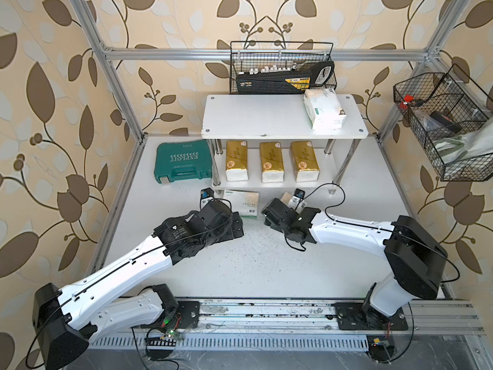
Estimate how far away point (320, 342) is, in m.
0.717
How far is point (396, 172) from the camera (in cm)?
115.5
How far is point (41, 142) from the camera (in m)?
0.686
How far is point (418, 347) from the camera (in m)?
0.705
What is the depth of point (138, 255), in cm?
47.2
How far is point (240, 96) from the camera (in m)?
0.869
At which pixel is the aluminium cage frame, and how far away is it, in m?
(114, 59), 0.966 m
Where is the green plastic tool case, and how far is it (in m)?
(184, 160), 1.070 m
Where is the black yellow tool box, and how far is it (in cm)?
(292, 78), 82.6 cm
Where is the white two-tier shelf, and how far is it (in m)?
(256, 119), 0.796 m
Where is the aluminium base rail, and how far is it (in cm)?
(222, 325), 74.0 cm
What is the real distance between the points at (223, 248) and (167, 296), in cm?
26.1
